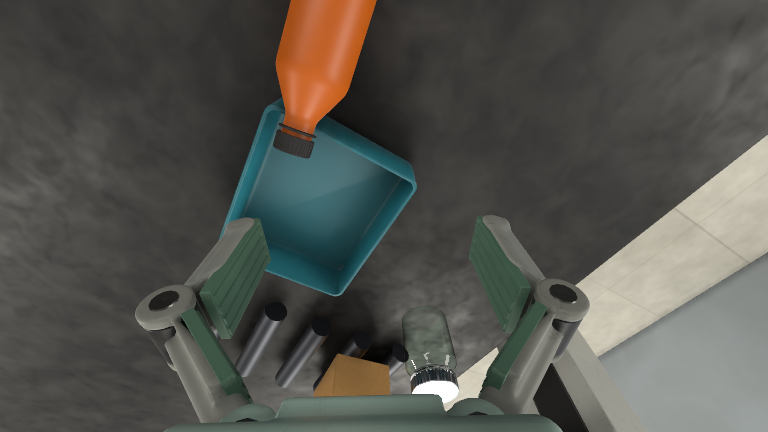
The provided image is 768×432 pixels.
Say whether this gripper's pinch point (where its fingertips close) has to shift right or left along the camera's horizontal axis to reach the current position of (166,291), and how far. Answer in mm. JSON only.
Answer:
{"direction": "left", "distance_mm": 61}

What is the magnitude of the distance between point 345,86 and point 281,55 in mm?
47

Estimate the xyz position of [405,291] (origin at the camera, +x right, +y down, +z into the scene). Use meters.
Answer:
(0.031, 0.110, 0.421)

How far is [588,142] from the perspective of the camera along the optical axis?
0.308m

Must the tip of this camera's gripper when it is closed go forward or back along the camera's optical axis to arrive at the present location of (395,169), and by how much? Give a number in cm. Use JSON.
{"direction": "forward", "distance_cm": 13.2}

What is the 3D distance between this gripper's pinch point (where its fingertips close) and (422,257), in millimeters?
262

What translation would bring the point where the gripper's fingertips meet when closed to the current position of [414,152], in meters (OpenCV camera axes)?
(0.039, -0.078, 0.174)

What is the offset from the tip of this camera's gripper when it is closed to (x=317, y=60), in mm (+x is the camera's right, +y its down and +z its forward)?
(-38, -115, 59)

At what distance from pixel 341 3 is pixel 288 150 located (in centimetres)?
10.5

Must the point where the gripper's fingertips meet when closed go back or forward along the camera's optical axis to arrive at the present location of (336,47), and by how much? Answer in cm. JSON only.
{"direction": "forward", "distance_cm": 6.1}

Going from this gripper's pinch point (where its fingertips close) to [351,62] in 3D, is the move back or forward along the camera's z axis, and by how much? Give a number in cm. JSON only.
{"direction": "forward", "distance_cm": 7.5}

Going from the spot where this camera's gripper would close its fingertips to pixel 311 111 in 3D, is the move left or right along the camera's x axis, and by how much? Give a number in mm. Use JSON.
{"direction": "left", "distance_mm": 48}

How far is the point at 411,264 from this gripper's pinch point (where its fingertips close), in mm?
268

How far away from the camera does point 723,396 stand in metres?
1.409

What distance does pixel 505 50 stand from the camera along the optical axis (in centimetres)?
26.0

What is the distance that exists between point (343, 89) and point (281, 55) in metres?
0.047

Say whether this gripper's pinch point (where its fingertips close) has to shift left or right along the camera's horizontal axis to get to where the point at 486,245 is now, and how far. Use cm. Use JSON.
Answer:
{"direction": "right", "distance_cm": 4.9}

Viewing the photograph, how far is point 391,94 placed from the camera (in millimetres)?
278

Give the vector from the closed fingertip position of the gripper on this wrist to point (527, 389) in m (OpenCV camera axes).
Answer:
(0.043, 0.034, -0.063)

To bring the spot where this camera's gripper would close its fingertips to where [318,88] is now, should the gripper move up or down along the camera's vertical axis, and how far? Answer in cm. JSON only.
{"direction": "up", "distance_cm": 10.0}
